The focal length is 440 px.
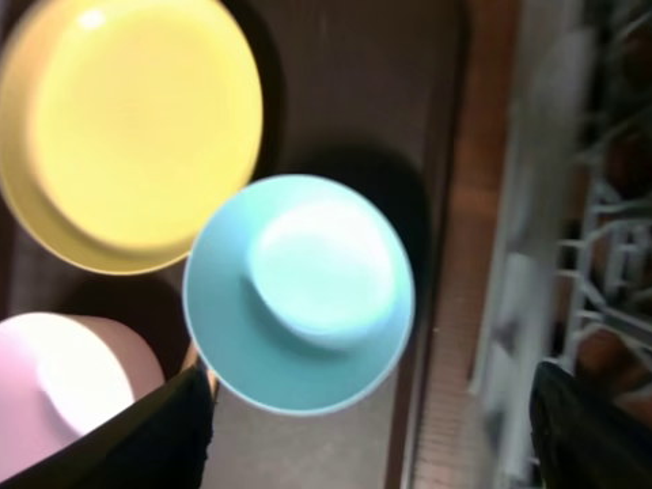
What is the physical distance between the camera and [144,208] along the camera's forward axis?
29.0 centimetres

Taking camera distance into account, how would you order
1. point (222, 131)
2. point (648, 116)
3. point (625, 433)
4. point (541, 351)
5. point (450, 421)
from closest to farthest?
point (625, 433) → point (541, 351) → point (648, 116) → point (450, 421) → point (222, 131)

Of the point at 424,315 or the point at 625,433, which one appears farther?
the point at 424,315

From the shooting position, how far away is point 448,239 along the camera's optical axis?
0.816 ft

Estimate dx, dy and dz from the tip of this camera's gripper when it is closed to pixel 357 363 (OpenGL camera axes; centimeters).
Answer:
(1.0, -2.9, -14.2)

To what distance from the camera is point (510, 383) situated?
156mm

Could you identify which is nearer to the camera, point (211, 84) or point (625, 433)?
point (625, 433)

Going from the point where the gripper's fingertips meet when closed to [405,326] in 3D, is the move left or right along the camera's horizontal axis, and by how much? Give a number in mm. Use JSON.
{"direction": "right", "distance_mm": 30}

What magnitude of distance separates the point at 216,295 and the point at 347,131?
0.392 ft

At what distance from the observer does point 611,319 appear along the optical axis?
212 mm

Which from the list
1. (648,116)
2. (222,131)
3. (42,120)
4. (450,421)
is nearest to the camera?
(648,116)

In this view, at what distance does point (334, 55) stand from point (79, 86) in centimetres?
17.0

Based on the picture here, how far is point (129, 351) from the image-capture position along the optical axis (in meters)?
0.27

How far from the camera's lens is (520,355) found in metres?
0.15

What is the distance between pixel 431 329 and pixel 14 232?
11.29 inches

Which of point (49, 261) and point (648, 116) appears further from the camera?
point (49, 261)

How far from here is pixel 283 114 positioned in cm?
26.9

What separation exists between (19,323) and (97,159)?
0.358 ft

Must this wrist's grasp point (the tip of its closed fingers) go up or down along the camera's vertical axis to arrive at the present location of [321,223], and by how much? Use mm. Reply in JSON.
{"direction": "up", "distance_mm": 46}

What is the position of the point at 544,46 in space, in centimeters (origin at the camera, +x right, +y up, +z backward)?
(12.0, 10.9, -23.1)

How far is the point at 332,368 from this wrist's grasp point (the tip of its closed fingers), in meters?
0.15

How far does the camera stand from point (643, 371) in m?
0.22

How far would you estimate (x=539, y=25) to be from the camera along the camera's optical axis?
231 millimetres

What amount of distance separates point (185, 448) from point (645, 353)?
22.8 cm

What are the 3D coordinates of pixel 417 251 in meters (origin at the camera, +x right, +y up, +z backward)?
(0.053, -0.004, -0.250)

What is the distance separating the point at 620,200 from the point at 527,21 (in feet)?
0.36

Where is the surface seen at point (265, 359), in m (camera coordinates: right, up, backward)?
(-0.033, -0.065, -0.252)
